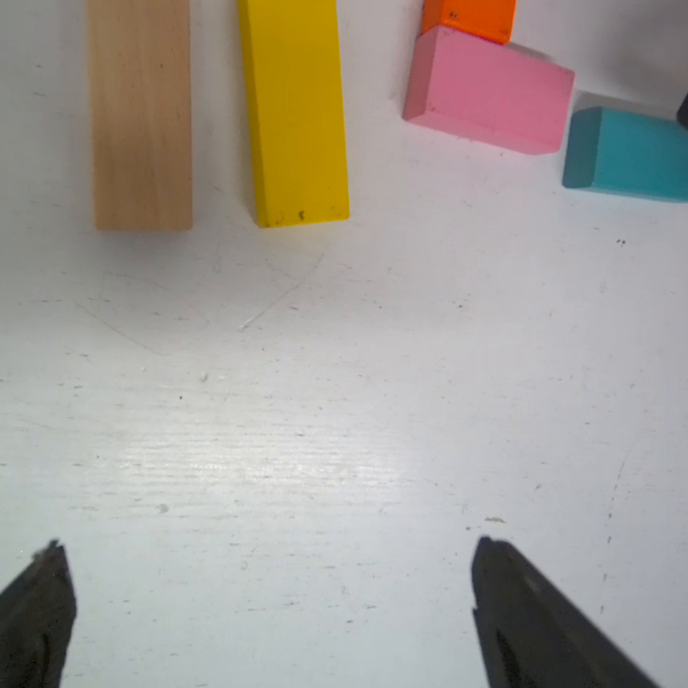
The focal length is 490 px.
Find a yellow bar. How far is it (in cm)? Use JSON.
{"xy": [290, 66], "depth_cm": 15.5}
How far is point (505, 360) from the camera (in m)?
0.20
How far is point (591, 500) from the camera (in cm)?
22.6
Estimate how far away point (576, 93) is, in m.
0.19
